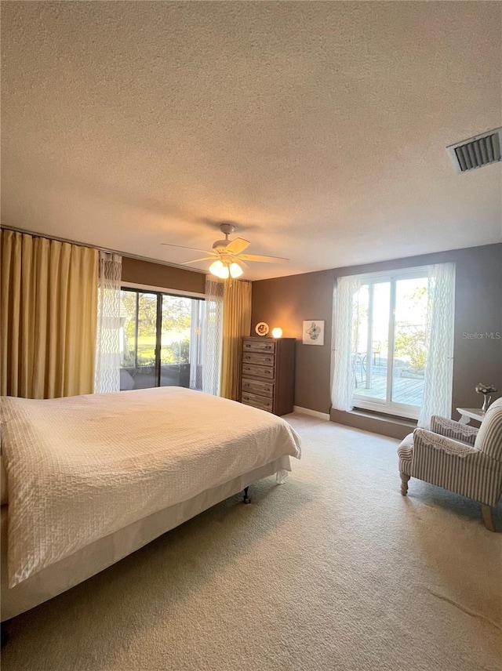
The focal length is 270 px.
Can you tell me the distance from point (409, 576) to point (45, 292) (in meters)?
4.19

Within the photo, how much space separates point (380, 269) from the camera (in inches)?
156

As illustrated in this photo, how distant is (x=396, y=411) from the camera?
156 inches

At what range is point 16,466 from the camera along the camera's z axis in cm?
127

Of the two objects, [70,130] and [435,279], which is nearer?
[70,130]

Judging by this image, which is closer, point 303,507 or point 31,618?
point 31,618

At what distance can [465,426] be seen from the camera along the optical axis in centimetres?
266

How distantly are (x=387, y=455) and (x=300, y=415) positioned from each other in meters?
1.70

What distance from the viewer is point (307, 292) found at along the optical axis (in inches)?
190

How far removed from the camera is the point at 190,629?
130cm

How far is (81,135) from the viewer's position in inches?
58.4

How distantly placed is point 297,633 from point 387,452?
8.04ft

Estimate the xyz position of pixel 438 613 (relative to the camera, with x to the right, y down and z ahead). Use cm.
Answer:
(96, 141, 140)

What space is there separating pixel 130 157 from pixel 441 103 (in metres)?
1.65

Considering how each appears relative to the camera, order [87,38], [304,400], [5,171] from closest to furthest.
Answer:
[87,38] < [5,171] < [304,400]

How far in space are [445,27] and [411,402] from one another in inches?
153

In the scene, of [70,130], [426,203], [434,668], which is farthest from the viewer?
[426,203]

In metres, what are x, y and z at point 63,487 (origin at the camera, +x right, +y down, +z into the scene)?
(-0.84, 0.68, 1.24)

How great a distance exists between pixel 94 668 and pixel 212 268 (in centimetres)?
261

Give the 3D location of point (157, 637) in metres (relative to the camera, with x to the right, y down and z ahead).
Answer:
(-0.43, 1.38, 1.25)

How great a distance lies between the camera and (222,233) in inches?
115

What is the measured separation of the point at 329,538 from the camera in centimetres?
189
